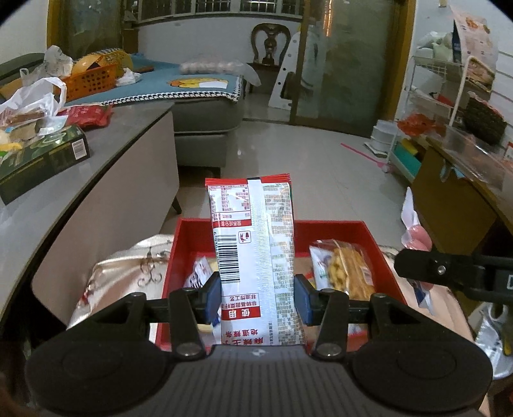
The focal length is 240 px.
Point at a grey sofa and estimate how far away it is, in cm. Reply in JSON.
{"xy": [199, 106], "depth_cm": 67.1}
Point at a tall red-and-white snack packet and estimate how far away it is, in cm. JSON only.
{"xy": [253, 244], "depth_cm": 14.8}
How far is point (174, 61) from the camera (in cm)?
230.3
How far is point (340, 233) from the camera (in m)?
0.359
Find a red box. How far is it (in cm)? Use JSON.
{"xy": [372, 254], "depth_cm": 31.8}
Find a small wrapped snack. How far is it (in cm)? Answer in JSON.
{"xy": [200, 273], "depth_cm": 27.8}
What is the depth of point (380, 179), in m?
1.174
